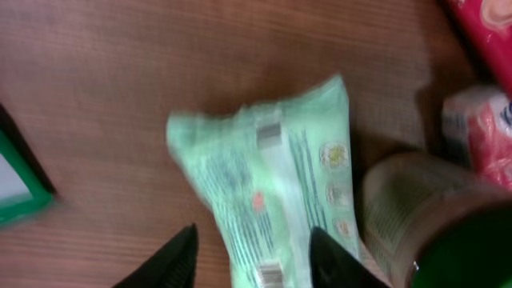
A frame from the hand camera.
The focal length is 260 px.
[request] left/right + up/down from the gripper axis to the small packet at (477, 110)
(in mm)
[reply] right: 112 mm and up: 32 mm
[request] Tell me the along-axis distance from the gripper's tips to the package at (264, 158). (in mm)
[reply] approximately 33 mm
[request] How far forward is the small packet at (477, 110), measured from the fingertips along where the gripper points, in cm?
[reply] approximately 5.3 cm
